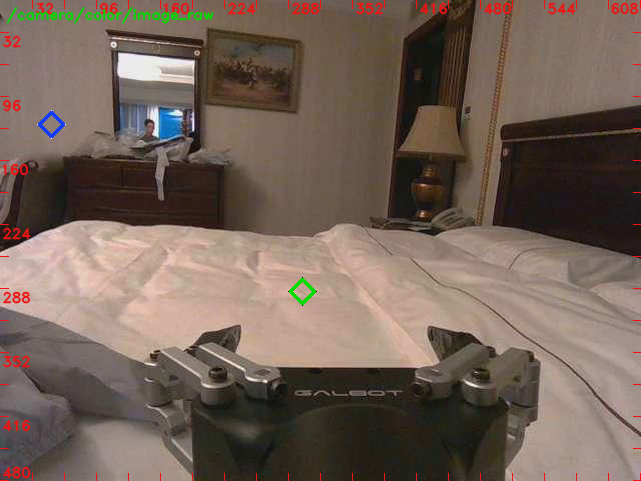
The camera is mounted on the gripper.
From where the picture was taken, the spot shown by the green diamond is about 1.0 m away.
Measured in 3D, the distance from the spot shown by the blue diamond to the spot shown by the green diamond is 3.3 m.
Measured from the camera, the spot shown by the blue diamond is 3.2 m away.
